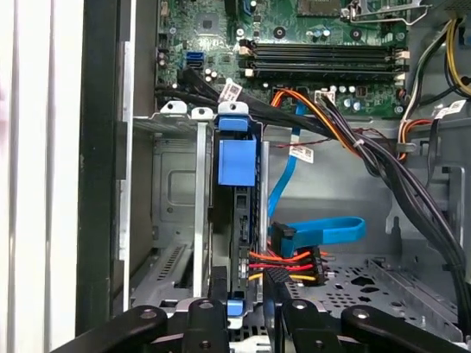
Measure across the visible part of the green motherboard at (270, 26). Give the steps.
Actual span ≈ 24.6 cm
Opposite edges: (159, 24), (406, 29)
Span in pixels = √((406 - 159)² + (29 - 24)²) = 247 px
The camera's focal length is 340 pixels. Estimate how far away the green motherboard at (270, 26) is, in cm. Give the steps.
Depth = focal length · actual span / span in pixels = 340 · 24.6 / 247 = 33.9 cm
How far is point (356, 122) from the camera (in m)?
0.346
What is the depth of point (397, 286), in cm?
27.9
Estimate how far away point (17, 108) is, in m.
0.366
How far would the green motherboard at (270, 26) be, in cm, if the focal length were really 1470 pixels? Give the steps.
Depth = focal length · actual span / span in pixels = 1470 · 24.6 / 247 = 146.4 cm
